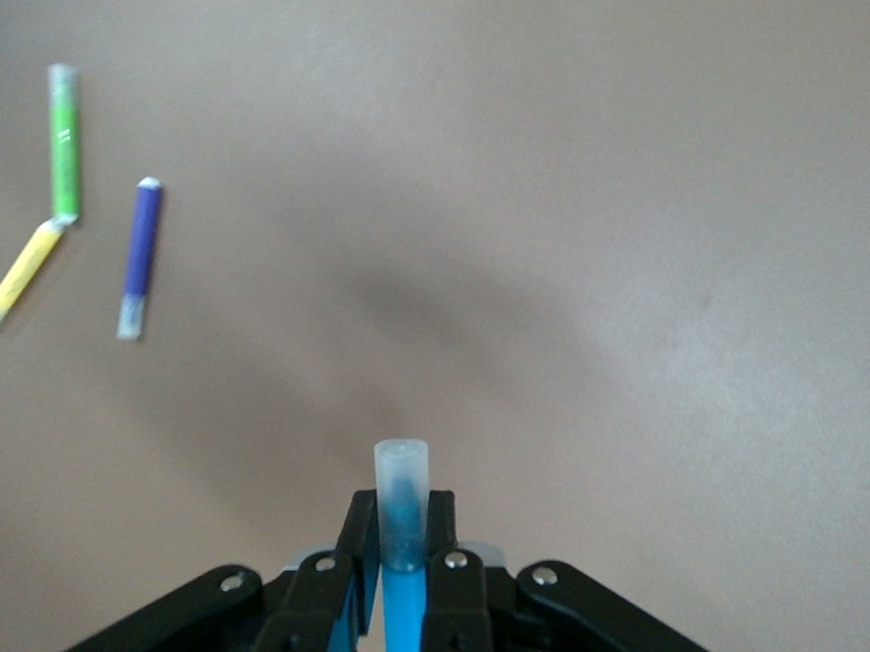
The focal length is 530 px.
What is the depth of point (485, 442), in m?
0.377
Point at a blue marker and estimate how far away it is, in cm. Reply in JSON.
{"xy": [150, 190], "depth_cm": 42.4}
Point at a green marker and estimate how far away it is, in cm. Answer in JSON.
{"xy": [61, 75], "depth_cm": 44.1}
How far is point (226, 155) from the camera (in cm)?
41.8
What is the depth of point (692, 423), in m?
0.344
